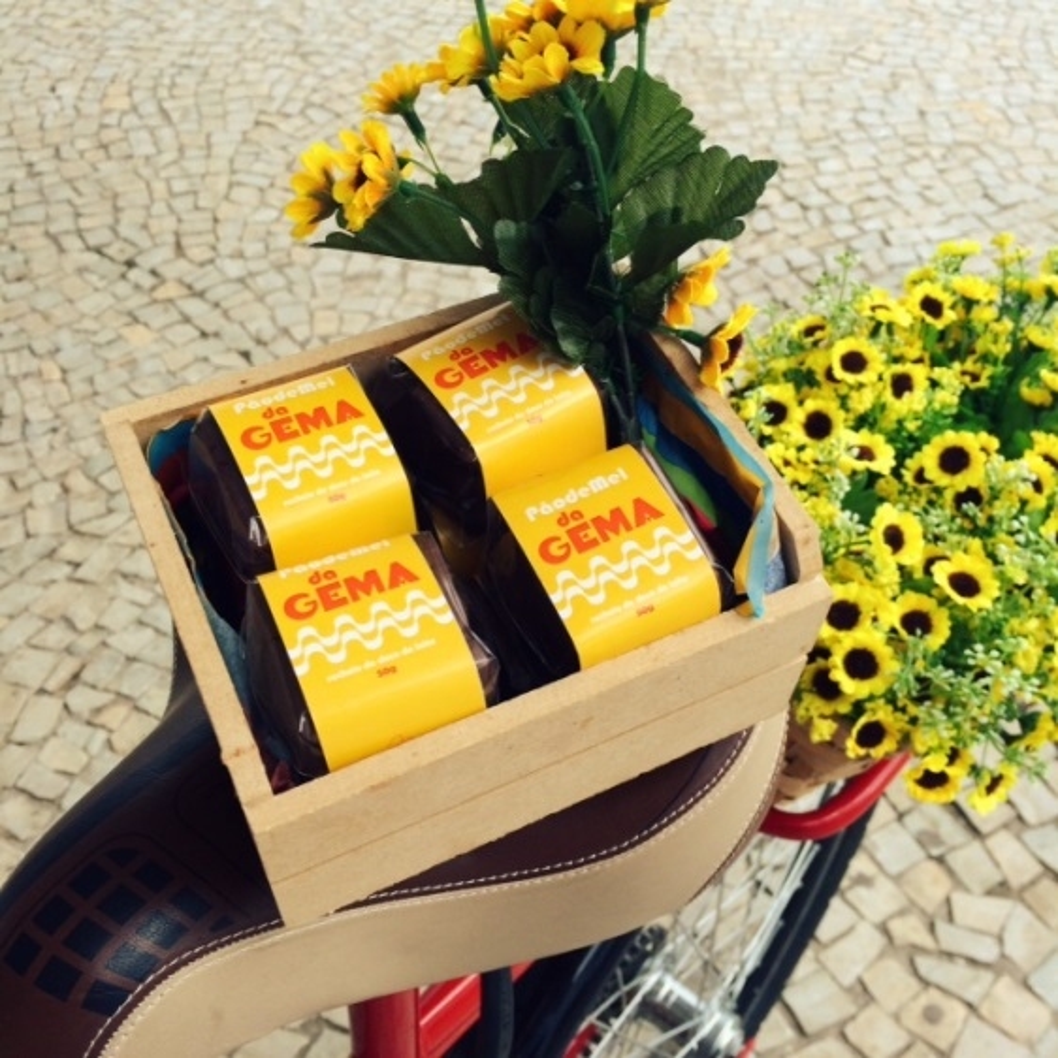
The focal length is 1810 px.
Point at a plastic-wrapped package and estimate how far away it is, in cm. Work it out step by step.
Pixel: (362, 652)
Edge pixels: (251, 686), (469, 620)
Size in the image = √((469 - 251)² + (686 - 620)²) = 228 px
Real size ≈ 7.3 cm
Distance = focal length × real size / size in the image = 1810 × 7.3 / 228 = 58.0 cm
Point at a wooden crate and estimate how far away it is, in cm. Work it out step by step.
Pixel: (499, 740)
Edge pixels: (194, 667), (776, 712)
Size in the image = √((776 - 194)² + (712 - 667)²) = 584 px
Real size ≈ 19.2 cm
Distance = focal length × real size / size in the image = 1810 × 19.2 / 584 = 59.5 cm
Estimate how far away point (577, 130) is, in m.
0.615
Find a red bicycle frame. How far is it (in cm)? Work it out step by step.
Pixel: (464, 996)
Edge pixels: (358, 1057), (904, 763)
Size in the image = √((904 - 358)² + (1057 - 763)²) = 620 px
Real size ≈ 27.1 cm
Distance = focal length × real size / size in the image = 1810 × 27.1 / 620 = 79.1 cm
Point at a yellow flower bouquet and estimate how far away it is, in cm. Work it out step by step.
Pixel: (927, 512)
Edge pixels: (910, 275), (949, 801)
Size in the image = √((949 - 910)² + (801 - 275)²) = 527 px
Real size ≈ 21.8 cm
Distance = focal length × real size / size in the image = 1810 × 21.8 / 527 = 74.9 cm
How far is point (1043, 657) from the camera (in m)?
0.713
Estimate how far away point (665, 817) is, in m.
0.689
